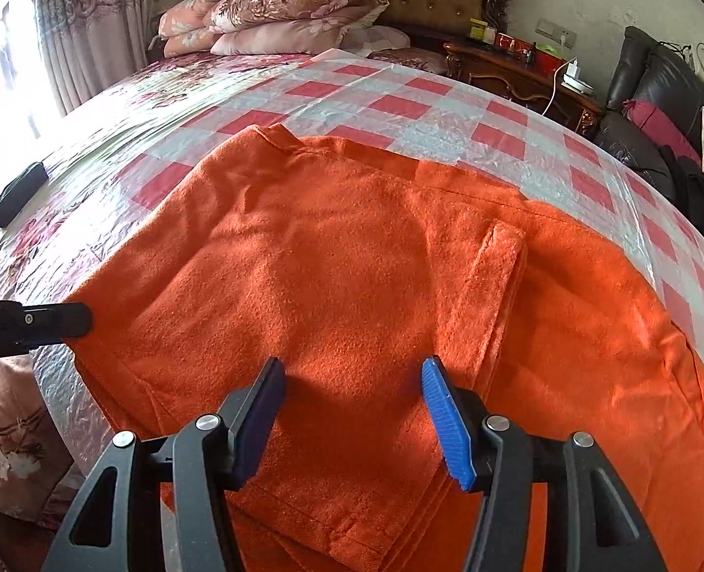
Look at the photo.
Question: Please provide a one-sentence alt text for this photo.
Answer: An orange fabric item lies on a bed covered with a red-and-white checked sheet, with open gripper fingers in the foreground.

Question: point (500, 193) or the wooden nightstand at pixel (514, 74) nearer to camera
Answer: point (500, 193)

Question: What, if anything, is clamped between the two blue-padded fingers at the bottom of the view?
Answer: Nothing; the fingers are open.

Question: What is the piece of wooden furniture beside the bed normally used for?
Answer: It is normally used for keeping small items within reach of the bed.

